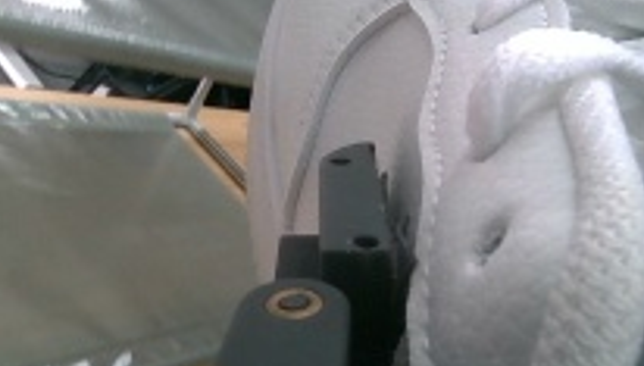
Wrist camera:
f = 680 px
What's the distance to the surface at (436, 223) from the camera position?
around 83 mm
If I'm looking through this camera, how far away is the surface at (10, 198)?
around 439 mm
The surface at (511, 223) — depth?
around 73 mm
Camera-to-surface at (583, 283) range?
around 63 mm
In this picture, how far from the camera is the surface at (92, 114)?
around 581 mm
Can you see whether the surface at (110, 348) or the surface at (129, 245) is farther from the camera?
the surface at (129, 245)
